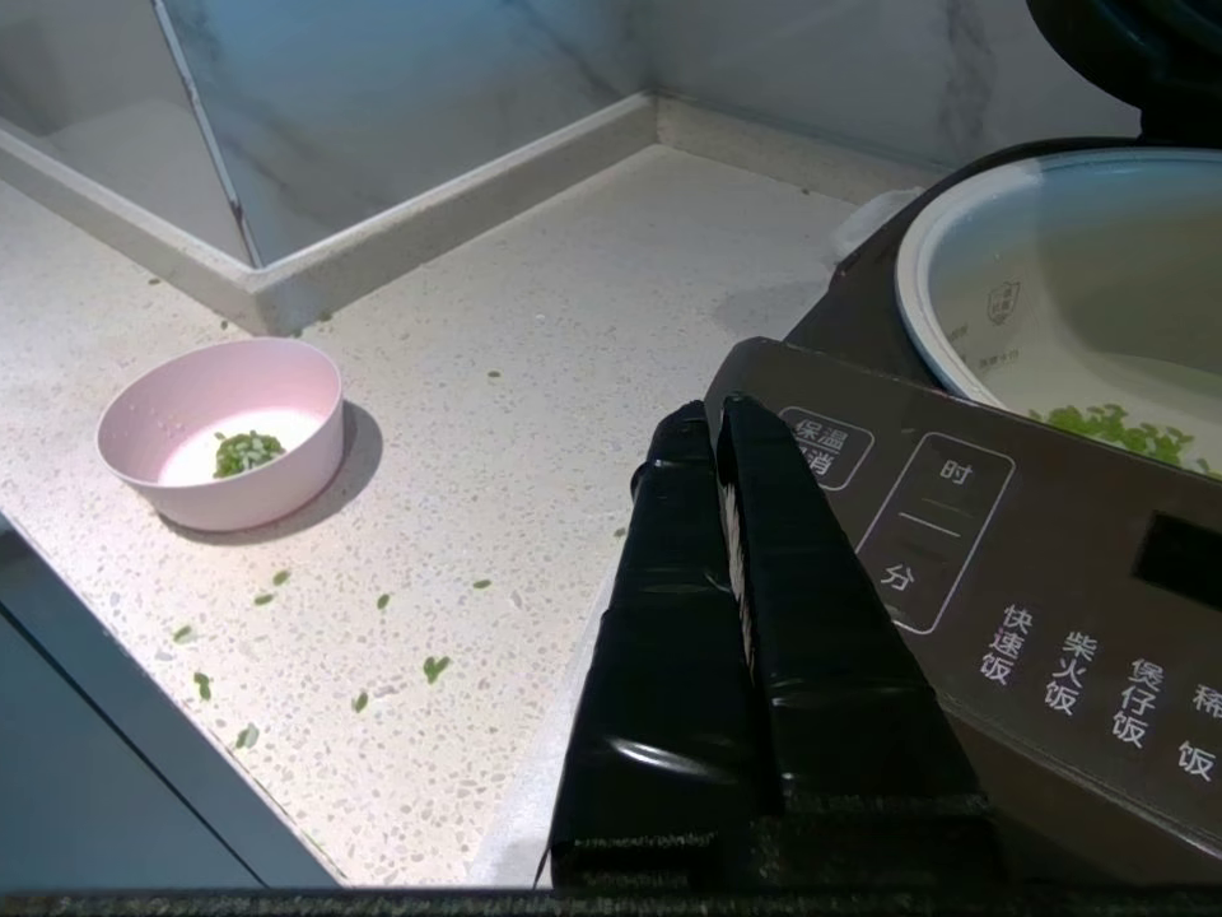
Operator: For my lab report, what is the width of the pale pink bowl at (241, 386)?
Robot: 11.8 cm
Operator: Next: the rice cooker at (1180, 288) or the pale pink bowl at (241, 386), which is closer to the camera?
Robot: the rice cooker
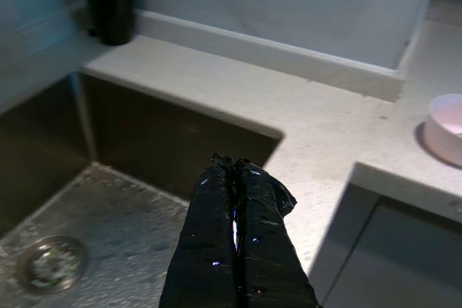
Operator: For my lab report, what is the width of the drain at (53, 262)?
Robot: 11.0 cm
